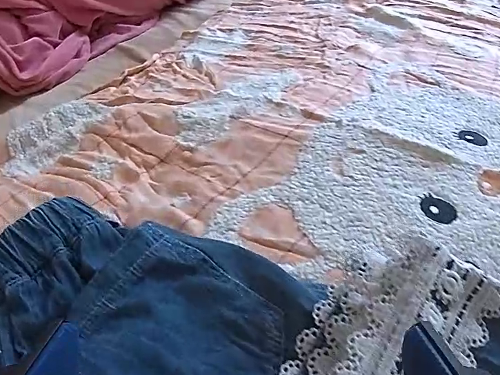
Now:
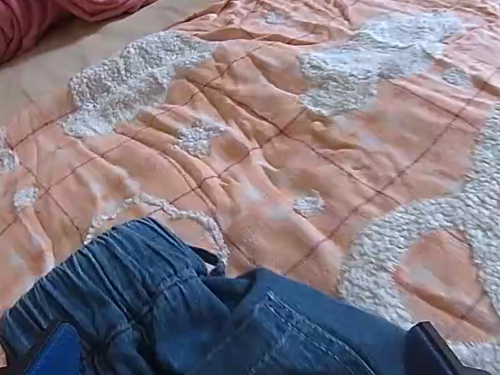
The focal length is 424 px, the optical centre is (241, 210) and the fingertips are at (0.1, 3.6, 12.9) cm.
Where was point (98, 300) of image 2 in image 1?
[46, 233]
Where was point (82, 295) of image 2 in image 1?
[36, 232]
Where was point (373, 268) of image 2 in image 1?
[224, 230]
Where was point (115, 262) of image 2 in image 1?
[55, 213]
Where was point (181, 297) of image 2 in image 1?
[96, 229]
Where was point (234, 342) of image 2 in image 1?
[128, 245]
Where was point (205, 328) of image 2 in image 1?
[110, 249]
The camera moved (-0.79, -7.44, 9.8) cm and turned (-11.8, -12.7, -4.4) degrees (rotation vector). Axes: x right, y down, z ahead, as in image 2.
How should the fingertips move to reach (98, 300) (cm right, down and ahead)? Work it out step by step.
Match in image 1: (46, 233)
Lens distortion: significant, but it mostly cancels in the depth
Corrected for the turn = (46, 233) rotated by (11.8, 12.7, 4.4) degrees = (152, 136)
Shift in y = 136 − 300 = -164 px
Pixels from centre = 136 − 210 = -74 px
Depth = (focal length × move down − pixels from centre × move ahead) ÷ shift = (424 × (-7.44) − (-74) × 9.8) ÷ (-164) = (-3154.56 − (-725.2)) ÷ (-164) = -2429.36 ÷ (-164) = 14.8 cm
Right of the camera ≈ -5.3 cm
Down from the camera ≈ 3.3 cm
From the fingertips = (right, down, depth) − fingertips = (-5.3, 3.3, 14.8) − (0.1, 3.6, 12.9) = (-5.4, -0.3, 1.9) cm
Between the fingers? no
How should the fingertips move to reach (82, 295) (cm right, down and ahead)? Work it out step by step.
Match in image 1: (36, 232)
Lens distortion: significant, but it mostly cancels in the depth
Corrected for the turn = (36, 232) rotated by (11.8, 12.7, 4.4) degrees = (143, 134)
Shift in y = 134 − 295 = -161 px
Pixels from centre = 134 − 210 = -76 px
Depth = (focal length × move down − pixels from centre × move ahead) ÷ shift = (424 × (-7.44) − (-76) × 9.8) ÷ (-161) = (-3154.56 − (-744.8)) ÷ (-161) = -2409.76 ÷ (-161) = 15.0 cm
Right of the camera ≈ -6.0 cm
Down from the camera ≈ 3.2 cm
From the fingertips = (right, down, depth) − fingertips = (-6.0, 3.2, 15.0) − (0.1, 3.6, 12.9) = (-6.1, -0.4, 2.1) cm
Between the fingers? no
